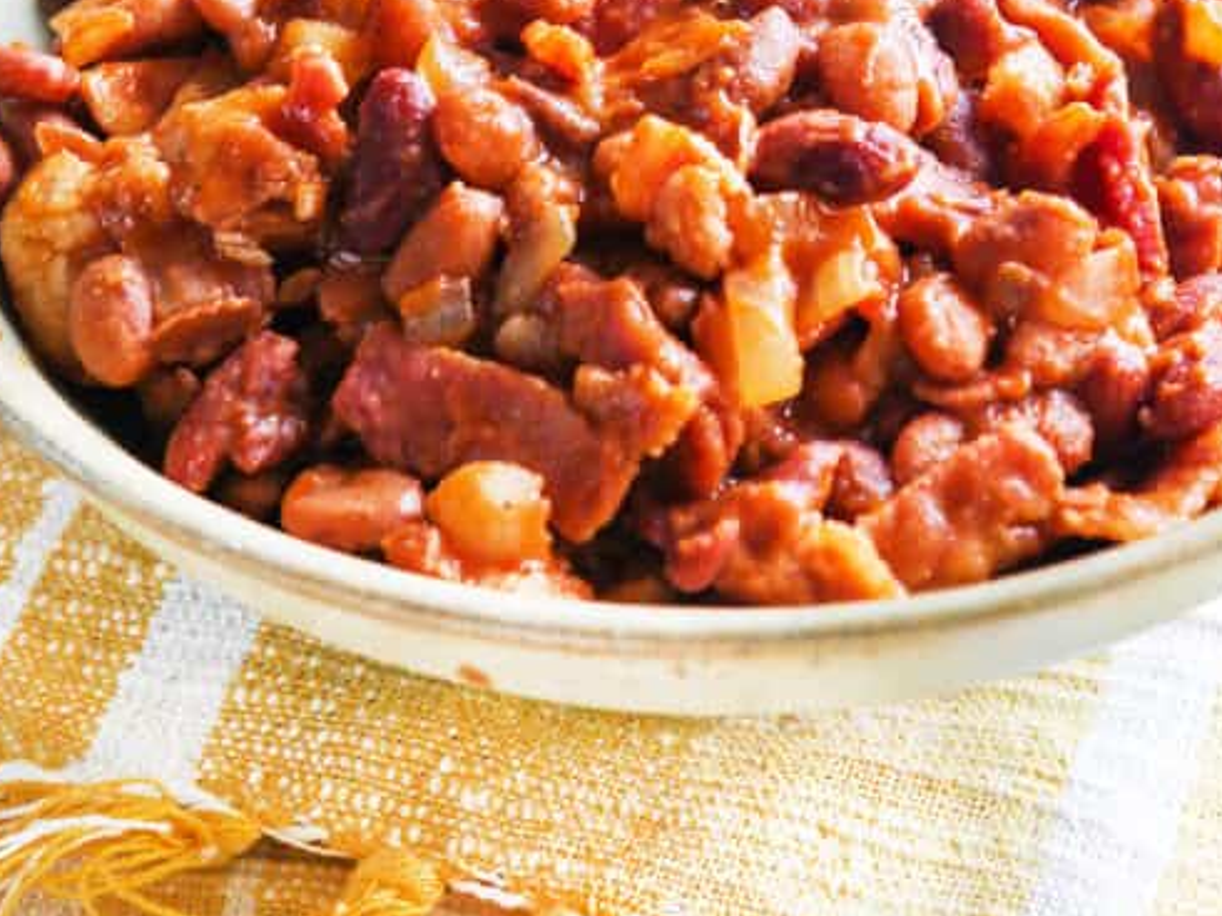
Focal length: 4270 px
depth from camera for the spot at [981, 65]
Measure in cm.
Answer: I'd estimate 44.3 cm.
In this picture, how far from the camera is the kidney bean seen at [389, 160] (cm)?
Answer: It's 42.8 cm away.
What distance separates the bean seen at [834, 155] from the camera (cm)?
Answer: 42.2 cm.
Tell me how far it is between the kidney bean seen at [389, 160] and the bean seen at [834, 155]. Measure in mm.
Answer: I get 45 mm.
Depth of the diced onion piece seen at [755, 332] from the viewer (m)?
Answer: Estimated at 0.414 m.
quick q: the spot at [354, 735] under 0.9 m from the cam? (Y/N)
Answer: Y
